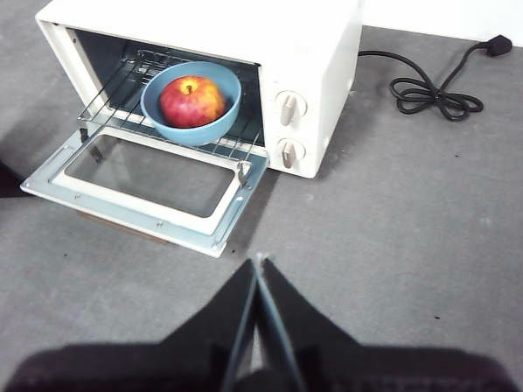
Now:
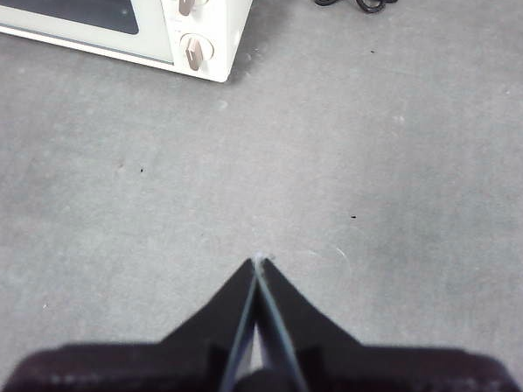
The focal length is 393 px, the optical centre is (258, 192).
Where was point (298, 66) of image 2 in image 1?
[382, 166]
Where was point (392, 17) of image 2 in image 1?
[476, 124]
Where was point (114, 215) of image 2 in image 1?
[205, 290]
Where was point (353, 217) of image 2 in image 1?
[437, 318]
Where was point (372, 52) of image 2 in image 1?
[456, 156]
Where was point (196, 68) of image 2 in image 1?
[289, 166]
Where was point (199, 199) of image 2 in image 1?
hidden
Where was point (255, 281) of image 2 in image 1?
on the gripper
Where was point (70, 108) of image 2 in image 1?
[180, 193]
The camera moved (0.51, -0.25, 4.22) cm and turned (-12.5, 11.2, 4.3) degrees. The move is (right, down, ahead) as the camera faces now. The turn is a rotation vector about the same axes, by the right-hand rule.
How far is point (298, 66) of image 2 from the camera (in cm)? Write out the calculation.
Match in image 1: (382, 166)
Lens distortion: small
With the camera's turn undone = (382, 166) rotated by (12.5, -11.2, -4.3) degrees = (299, 73)
Disparity in y = 73 - 66 = 7 px, too small to triangulate
Depth ~ 52.9 cm
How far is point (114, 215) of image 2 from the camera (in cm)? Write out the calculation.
Match in image 1: (205, 290)
Lens distortion: small
With the camera's turn undone = (205, 290) rotated by (12.5, -11.2, -4.3) degrees = (131, 211)
Disparity in x = 131 - 114 = 17 px
Pixels from centre = 131 - 258 = -127 px
Depth = (focal length * move right - pixels from centre * move ahead) / disparity = (393 * 0.51 - (-127) * 4.22) / 17 = (200.43 - (-535.94)) / 17 = 736.37 / 17 = 43.3 cm
